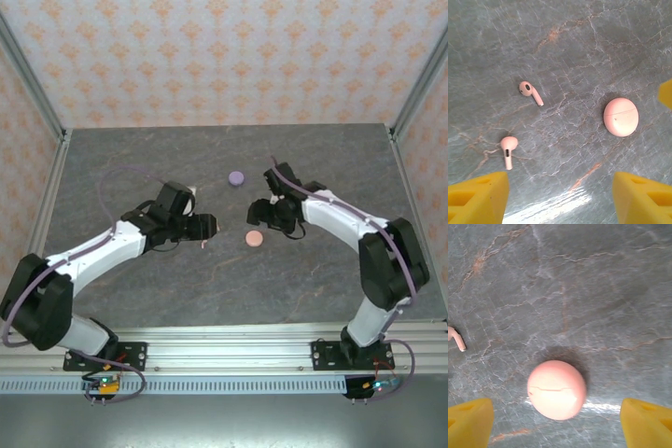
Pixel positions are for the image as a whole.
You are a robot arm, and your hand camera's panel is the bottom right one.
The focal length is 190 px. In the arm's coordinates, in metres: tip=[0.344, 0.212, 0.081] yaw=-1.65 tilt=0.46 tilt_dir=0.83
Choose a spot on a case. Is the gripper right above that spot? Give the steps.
Case: pixel (556, 389)
Going straight down, the gripper lands at: (585, 366)
Error right in the picture ≈ -0.017 m
Error up in the picture ≈ -0.013 m
Picture right, in the arm's axes = (cos(yaw), sin(yaw)) = (cos(-1.65), sin(-1.65)) = (-0.079, -0.997)
Picture up, in the arm's axes = (-sin(yaw), cos(yaw)) = (0.997, -0.079)
Move = error right × picture right + error up × picture up = -0.017 × (-0.079, -0.997) + (-0.013) × (0.997, -0.079) = (-0.012, 0.018) m
Goal = tip + move = (0.344, 0.212) + (-0.012, 0.018) = (0.332, 0.230) m
Distance to move = √((-0.012)² + 0.018²) = 0.022 m
Lined up (within 0.02 m)? 0.022 ≥ 0.02, so no
